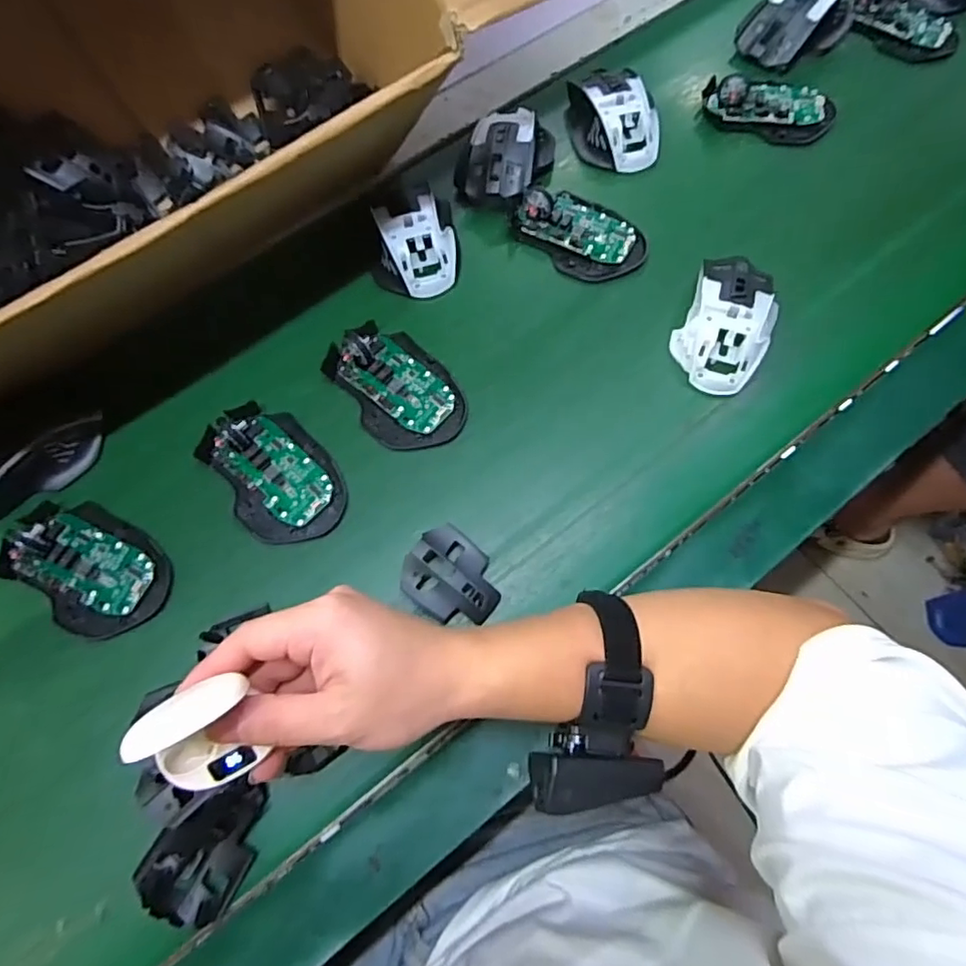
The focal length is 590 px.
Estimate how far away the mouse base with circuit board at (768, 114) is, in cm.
52.6
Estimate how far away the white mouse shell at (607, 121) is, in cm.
51.9
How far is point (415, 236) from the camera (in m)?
0.461
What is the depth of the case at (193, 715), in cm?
27.6
